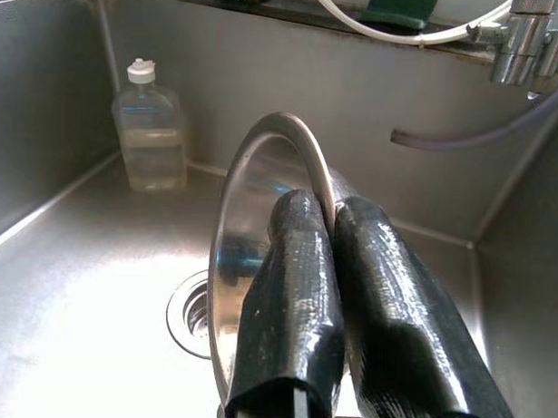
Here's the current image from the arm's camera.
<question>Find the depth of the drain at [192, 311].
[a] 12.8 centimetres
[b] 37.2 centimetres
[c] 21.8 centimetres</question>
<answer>[b]</answer>
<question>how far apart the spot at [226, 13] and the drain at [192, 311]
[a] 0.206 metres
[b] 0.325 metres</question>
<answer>[b]</answer>
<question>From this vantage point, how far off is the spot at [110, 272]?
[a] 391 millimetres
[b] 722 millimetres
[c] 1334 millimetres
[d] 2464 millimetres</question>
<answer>[a]</answer>
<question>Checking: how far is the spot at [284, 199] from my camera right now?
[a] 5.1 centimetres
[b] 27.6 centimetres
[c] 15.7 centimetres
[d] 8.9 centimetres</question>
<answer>[d]</answer>
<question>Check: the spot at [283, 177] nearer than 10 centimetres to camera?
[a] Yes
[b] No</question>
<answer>[b]</answer>
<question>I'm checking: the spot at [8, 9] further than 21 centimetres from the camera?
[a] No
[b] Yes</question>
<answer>[b]</answer>
